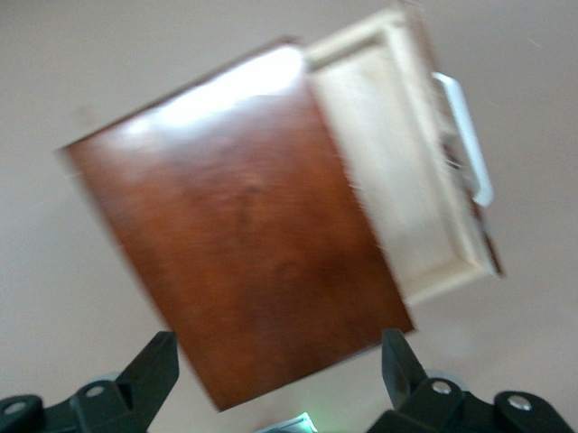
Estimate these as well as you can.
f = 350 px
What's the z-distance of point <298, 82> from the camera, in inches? Looks like 13.3 in.
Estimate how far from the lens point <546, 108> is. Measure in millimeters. Roughly 549 mm from the viewpoint.
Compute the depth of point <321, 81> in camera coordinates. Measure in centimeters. Point <321, 81> sits about 53.5 cm away.
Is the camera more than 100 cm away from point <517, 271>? Nope.
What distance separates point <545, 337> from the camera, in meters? Approximately 0.640 m.
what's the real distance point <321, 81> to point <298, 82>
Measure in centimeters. I get 21.8 cm.
